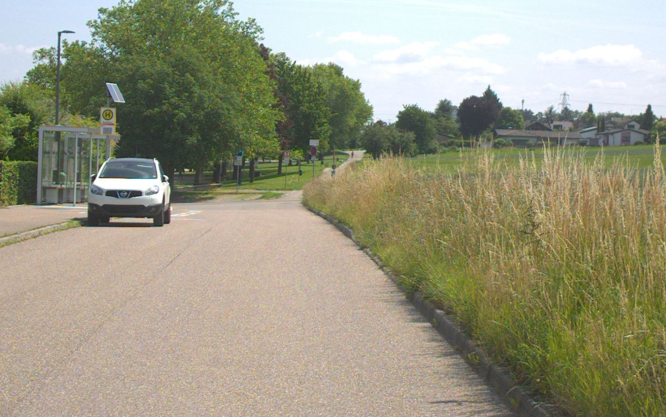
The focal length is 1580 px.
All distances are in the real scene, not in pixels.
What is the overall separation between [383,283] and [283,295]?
2237 millimetres

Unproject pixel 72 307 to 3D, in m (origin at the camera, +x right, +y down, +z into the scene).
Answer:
(-2.61, 0.98, 15.86)

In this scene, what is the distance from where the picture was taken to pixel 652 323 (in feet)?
27.3

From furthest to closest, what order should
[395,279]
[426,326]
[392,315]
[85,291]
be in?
1. [395,279]
2. [85,291]
3. [392,315]
4. [426,326]

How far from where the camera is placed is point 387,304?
54.9ft

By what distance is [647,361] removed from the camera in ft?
24.3

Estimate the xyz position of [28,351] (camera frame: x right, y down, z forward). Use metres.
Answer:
(-2.37, 1.11, 12.32)

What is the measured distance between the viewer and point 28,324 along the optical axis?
46.9 ft

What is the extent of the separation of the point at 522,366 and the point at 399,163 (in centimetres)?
2289

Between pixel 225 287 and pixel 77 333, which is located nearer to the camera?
pixel 77 333

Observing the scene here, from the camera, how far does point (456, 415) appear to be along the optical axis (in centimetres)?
958

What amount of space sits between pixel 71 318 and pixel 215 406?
533 centimetres

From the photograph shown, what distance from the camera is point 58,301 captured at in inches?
649

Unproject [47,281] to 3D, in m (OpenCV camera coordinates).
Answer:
(-3.48, 0.88, 19.25)

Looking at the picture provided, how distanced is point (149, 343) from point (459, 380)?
120 inches

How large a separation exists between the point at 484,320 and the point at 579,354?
3.83 meters

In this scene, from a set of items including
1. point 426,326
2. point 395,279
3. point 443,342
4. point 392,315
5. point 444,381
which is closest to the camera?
point 444,381

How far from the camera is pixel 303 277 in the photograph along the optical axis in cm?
2033

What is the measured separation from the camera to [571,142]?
13029 millimetres

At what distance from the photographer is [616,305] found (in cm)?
877

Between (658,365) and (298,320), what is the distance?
7594 mm

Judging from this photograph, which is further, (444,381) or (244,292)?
(244,292)

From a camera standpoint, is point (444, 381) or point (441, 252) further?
point (441, 252)
